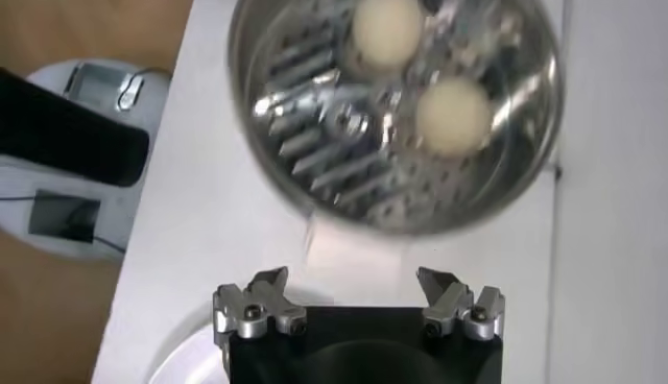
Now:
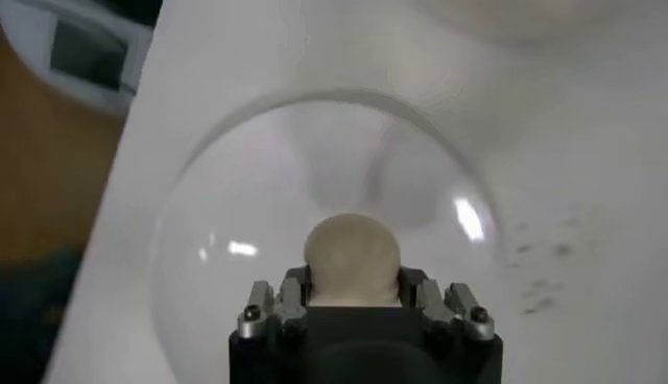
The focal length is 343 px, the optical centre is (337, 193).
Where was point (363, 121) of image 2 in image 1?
hidden
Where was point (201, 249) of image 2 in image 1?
out of view
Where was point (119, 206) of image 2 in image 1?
out of view
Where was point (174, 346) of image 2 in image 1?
out of view
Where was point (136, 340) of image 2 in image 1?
out of view
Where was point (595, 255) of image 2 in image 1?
hidden
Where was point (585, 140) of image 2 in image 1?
hidden
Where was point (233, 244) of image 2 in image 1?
out of view
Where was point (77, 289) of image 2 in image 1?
out of view
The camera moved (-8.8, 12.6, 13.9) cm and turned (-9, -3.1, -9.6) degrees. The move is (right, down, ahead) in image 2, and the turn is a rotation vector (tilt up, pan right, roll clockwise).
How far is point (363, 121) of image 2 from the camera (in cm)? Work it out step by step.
Same point in image 1: hidden, so can't triangulate
Depth by eye ≈ 31.7 cm
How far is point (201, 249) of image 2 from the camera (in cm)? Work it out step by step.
Same point in image 1: out of view, so can't triangulate
Depth by eye ≈ 32.4 cm
